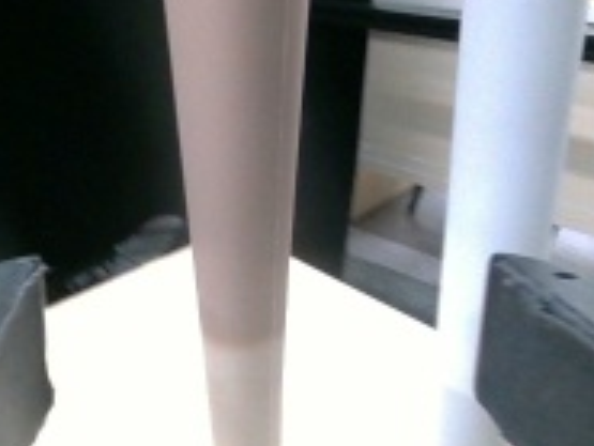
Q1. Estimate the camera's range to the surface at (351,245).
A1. 210 cm.

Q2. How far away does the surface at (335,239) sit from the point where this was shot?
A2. 164 cm.

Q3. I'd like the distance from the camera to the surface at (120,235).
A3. 172 cm.

